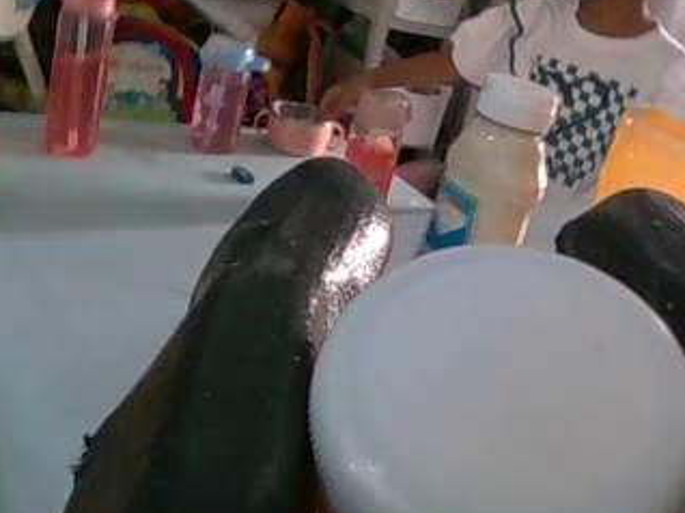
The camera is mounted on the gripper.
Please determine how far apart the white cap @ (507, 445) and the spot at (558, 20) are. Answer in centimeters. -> Roughly 122.2 cm
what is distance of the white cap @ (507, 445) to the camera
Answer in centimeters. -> Roughly 6.1 cm
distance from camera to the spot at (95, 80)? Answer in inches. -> Roughly 47.9 in
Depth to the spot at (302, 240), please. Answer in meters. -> Roughly 0.078 m
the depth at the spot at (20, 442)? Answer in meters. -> Roughly 0.339 m
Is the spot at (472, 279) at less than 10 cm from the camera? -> Yes
